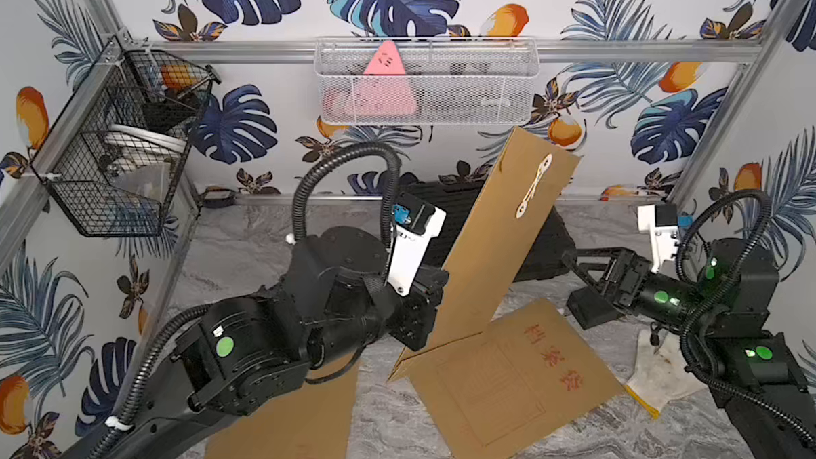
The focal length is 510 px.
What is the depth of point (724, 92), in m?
1.041
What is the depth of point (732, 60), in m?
0.962
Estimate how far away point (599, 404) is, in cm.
92.1
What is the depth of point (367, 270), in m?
0.383
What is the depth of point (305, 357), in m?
0.405
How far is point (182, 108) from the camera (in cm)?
89.3
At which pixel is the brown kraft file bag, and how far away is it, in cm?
(298, 450), 86.1 cm
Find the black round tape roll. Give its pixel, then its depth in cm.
(213, 197), 122.0 cm
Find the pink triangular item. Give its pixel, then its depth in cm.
(385, 74), 91.5 cm
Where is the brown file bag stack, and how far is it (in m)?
(490, 392), 0.936 m
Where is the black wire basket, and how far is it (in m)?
(149, 106), 0.992 m
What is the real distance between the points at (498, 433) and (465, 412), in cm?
6.6
